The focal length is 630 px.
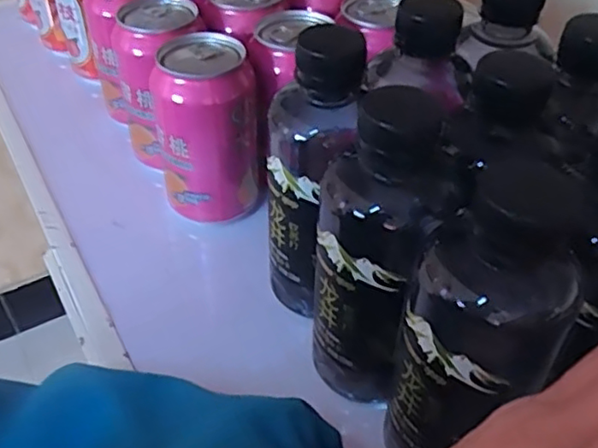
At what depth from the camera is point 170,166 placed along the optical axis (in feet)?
1.312

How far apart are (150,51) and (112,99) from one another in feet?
0.332

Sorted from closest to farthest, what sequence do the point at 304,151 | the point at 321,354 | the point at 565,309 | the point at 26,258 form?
the point at 565,309
the point at 304,151
the point at 321,354
the point at 26,258

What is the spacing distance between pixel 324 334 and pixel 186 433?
0.099 metres

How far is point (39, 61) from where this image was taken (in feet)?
2.097

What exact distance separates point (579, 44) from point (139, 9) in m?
0.274

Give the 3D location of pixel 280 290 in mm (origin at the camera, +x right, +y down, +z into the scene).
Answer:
(-11, 39, 368)

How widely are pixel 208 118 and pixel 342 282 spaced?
0.149 meters

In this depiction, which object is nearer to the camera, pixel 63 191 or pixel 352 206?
pixel 352 206

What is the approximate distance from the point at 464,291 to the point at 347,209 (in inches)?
2.41

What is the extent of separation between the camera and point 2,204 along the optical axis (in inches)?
44.44

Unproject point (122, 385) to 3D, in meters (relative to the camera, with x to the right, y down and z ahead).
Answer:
(-0.077, 0.070, 0.274)

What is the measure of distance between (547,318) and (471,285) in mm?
27

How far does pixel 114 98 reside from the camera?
48.1 centimetres

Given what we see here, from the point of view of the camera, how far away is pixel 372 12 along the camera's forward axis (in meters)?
0.422

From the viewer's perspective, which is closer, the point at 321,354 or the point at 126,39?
the point at 321,354

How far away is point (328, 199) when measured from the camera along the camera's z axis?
0.272 m

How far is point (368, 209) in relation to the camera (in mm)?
261

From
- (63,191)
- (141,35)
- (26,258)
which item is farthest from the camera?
(26,258)

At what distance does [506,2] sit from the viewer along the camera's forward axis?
33.2cm

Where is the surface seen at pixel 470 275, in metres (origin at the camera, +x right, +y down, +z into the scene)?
(0.062, 0.019, 0.229)

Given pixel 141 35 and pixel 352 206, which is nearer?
pixel 352 206

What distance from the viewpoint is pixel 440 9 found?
303 millimetres
